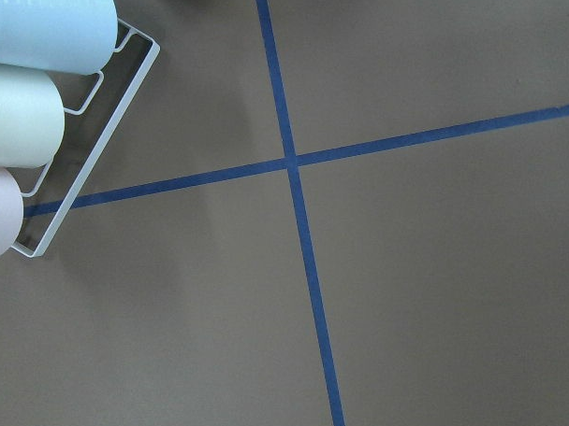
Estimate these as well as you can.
### Find which of the spot at pixel x=386, y=375 and the spot at pixel x=35, y=66 lies farther from the camera.
spot at pixel x=386, y=375

### what depth is the spot at pixel x=3, y=71 at
In centimetres, please.
28.5

### Compute the depth of the spot at pixel x=59, y=159 in camera coordinates. In centimetres, please.
40.5

### I'm wondering how far the spot at pixel x=3, y=71 is from the spot at pixel x=386, y=375. In centimetres, please.
37.5

